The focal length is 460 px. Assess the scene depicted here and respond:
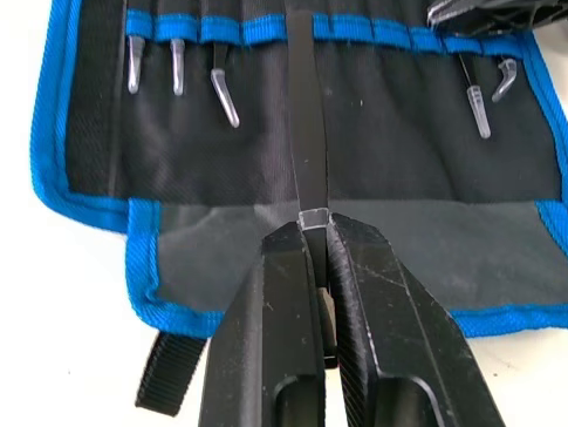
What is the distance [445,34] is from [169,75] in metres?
0.127

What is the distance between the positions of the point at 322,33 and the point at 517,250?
114mm

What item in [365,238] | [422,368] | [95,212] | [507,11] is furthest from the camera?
[507,11]

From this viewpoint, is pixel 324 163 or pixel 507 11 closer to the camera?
pixel 324 163

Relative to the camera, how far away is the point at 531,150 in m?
0.196

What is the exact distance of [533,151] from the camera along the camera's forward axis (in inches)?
7.73

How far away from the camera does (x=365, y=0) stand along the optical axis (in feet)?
0.662

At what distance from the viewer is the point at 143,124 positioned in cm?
16.4

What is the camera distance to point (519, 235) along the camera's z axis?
0.578 ft

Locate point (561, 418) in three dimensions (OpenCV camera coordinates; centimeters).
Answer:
(9.3, 6.8, 16.0)

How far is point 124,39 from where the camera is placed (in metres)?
0.175

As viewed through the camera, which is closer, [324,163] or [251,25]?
[324,163]

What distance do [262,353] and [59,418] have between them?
0.093 m

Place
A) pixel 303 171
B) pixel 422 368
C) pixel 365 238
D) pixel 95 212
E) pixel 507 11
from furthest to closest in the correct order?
pixel 507 11 > pixel 95 212 > pixel 303 171 > pixel 365 238 > pixel 422 368

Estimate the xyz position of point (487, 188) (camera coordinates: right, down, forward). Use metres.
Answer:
(0.080, -0.010, 0.183)

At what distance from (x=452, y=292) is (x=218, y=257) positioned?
0.261ft

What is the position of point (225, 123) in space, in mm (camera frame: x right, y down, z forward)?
(-22, -34, 172)

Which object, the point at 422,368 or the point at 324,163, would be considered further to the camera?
the point at 324,163

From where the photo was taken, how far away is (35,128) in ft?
0.494

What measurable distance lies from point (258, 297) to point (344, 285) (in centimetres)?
1.5

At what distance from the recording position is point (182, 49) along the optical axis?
0.587 feet

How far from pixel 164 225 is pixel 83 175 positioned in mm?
32

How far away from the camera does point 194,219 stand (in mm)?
154
